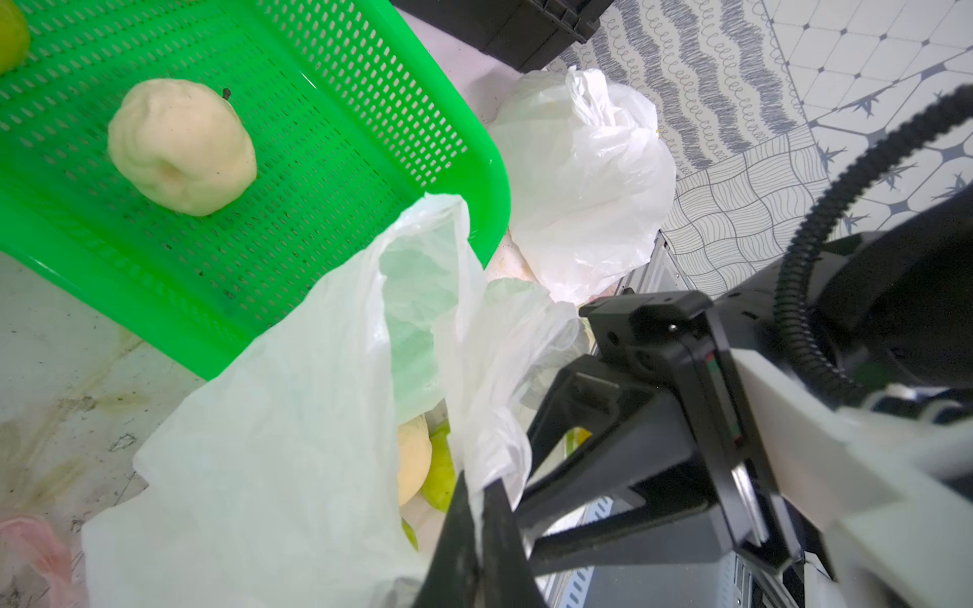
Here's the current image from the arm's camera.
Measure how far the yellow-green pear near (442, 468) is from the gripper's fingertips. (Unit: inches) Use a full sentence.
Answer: Measured at the fingertips, my distance to the yellow-green pear near (442, 468) is 7.6 inches.
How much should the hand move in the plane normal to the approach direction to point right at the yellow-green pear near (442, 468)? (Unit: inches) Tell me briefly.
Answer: You'd move 1.2 inches to the left and 5.8 inches down.
